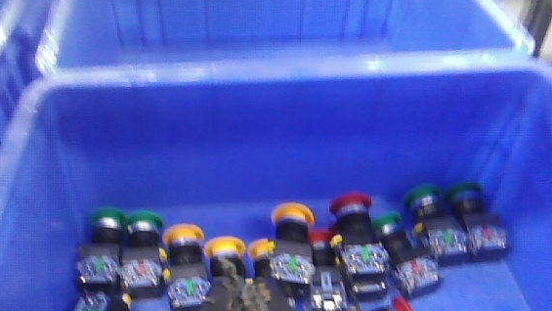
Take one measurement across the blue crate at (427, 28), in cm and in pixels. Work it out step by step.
Physical span ≈ 42.9 cm
Opposite edges: (45, 31), (520, 27)
Apparent span = √((520 − 45)² + (31 − 27)²) = 475 px
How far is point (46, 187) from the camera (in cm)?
36.4
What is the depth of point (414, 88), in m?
0.403
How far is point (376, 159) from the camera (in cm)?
46.2
